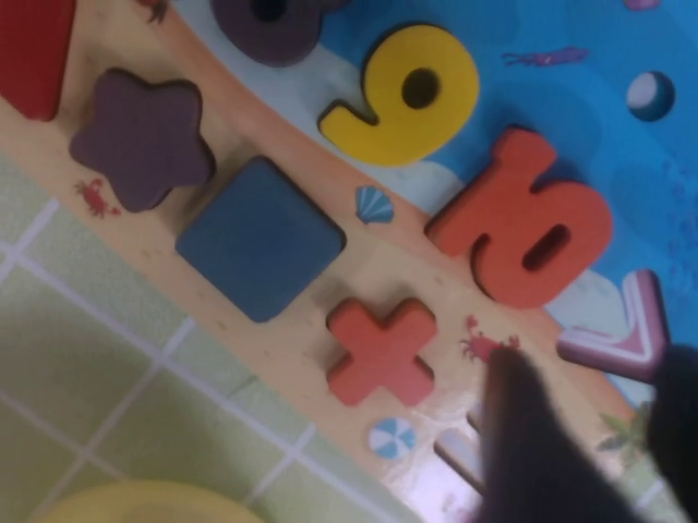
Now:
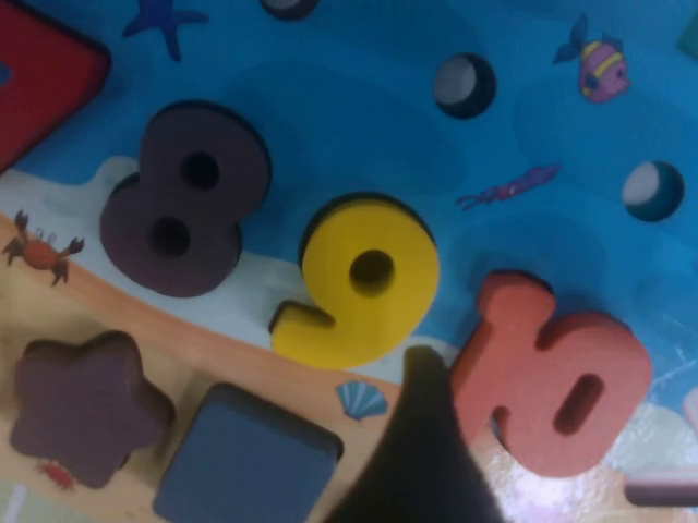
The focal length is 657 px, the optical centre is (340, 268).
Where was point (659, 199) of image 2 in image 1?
[652, 107]
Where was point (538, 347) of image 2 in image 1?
[530, 190]
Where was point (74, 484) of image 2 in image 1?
[106, 212]
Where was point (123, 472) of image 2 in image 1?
[155, 213]
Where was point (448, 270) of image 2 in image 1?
[477, 113]
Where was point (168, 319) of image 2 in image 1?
[236, 85]
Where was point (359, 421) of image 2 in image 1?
[365, 224]
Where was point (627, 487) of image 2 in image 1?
[559, 340]
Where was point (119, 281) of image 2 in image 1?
[206, 38]
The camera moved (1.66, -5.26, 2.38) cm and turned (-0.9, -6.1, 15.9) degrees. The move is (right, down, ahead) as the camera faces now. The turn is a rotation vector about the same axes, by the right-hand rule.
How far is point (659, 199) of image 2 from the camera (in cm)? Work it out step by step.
Same point in image 1: (652, 107)
Lens distortion: small
Without the rotation = (652, 107) rotated by (0.9, 6.1, -15.9) degrees = (681, -7)
Disparity in y = -7 - 199 = -206 px
Pixels from centre = -7 - 268 = -275 px
Depth = (focal length * move down - pixels from centre * move ahead) / disparity = (657 * (-5.26) - (-275) * 2.38) / (-206) = (-3455.82 - (-654.5)) / (-206) = -2801.32 / (-206) = 13.6 cm
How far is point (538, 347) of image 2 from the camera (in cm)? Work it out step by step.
Same point in image 1: (530, 190)
Lens distortion: small
Without the rotation = (530, 190) rotated by (0.9, 6.1, -15.9) degrees = (576, 116)
Disparity in y = 116 - 347 = -231 px
Pixels from centre = 116 - 268 = -152 px
Depth = (focal length * move down - pixels from centre * move ahead) / disparity = (657 * (-5.26) - (-152) * 2.38) / (-231) = (-3455.82 - (-361.76)) / (-231) = -3094.06 / (-231) = 13.4 cm
